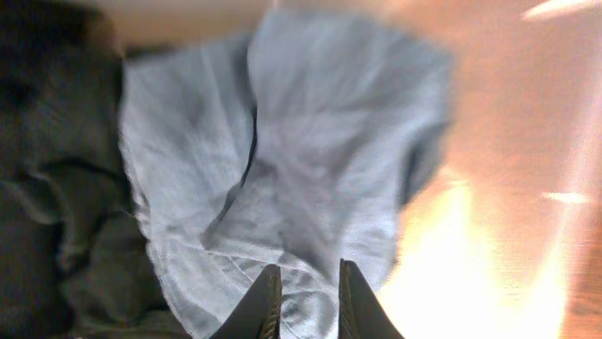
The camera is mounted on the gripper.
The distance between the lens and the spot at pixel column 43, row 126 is 15 cm.
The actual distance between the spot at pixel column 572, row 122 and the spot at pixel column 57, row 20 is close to 35 cm.
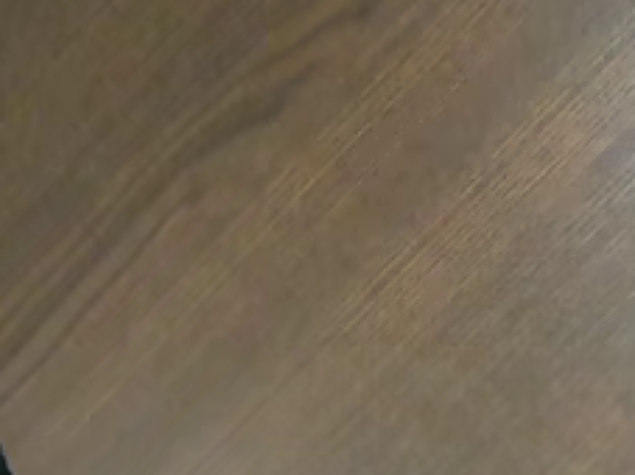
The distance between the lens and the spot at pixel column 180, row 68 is 33 cm.
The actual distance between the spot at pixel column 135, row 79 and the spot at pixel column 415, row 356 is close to 15 cm.
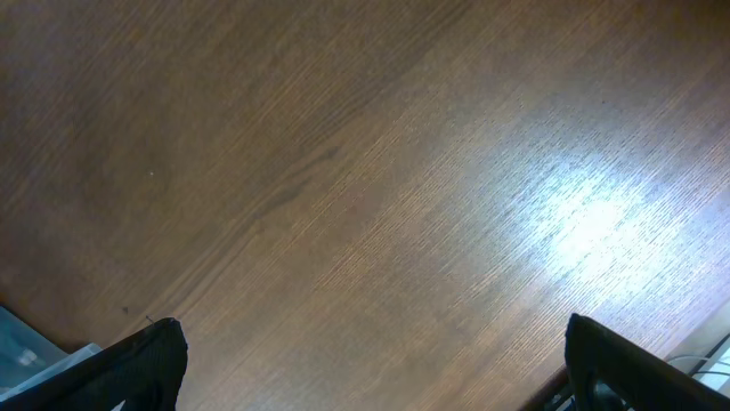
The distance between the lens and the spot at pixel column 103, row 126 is 32 cm.
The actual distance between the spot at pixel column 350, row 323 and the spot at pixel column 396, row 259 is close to 8 cm.
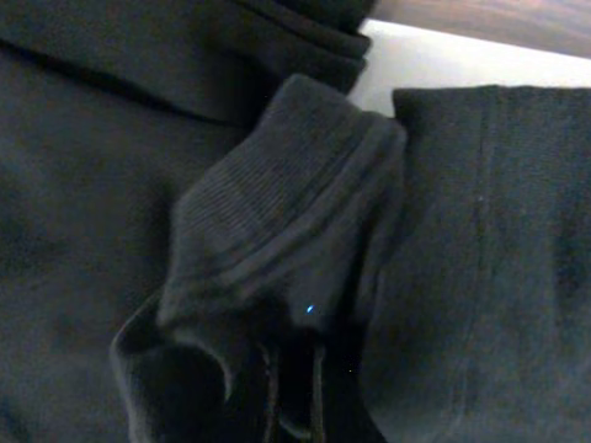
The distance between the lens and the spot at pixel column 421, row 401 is 9 cm.
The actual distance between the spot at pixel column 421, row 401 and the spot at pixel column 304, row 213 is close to 5 cm.
